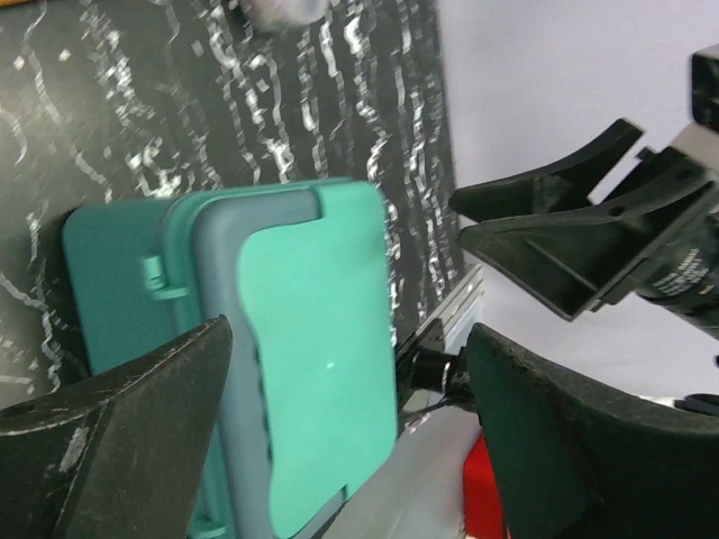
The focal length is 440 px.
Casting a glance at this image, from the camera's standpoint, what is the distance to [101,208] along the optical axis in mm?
256

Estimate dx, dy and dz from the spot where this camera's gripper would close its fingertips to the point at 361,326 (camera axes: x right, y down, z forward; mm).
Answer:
(8, 16, 136)

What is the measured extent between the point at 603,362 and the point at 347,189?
75.1 cm

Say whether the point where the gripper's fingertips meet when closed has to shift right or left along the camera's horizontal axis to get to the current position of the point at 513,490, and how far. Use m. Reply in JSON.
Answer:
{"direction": "right", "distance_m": 0.041}

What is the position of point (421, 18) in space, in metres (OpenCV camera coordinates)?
(0.101, -0.362, 0.623)

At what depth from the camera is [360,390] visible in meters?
0.290

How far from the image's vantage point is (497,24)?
0.669 meters

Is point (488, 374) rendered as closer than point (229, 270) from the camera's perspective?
Yes

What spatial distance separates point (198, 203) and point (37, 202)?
13.8 cm

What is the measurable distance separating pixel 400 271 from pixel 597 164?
36.9 centimetres

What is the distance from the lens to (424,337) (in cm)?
69.2

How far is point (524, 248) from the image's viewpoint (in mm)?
249

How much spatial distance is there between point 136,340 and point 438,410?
64.5cm

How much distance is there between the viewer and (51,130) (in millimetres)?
269

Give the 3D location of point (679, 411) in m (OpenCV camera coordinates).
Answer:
(0.054, 0.023, 0.072)

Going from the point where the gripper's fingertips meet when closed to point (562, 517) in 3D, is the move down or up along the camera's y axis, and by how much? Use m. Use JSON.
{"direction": "down", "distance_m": 0.026}

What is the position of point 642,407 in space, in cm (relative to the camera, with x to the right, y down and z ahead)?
(5.1, 2.4, 7.6)

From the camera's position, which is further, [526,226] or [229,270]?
[526,226]

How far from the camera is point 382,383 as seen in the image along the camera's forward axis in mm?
313

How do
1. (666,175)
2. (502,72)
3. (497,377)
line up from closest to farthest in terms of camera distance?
(497,377), (666,175), (502,72)

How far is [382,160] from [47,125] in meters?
0.382

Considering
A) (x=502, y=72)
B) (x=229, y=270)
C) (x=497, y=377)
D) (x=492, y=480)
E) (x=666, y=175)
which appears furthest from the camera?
(x=492, y=480)

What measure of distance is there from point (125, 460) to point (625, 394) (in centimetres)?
9.5

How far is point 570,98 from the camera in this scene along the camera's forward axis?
65.7cm

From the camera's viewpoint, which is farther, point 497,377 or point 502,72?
point 502,72

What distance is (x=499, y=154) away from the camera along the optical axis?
0.746m

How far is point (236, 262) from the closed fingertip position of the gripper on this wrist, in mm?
75
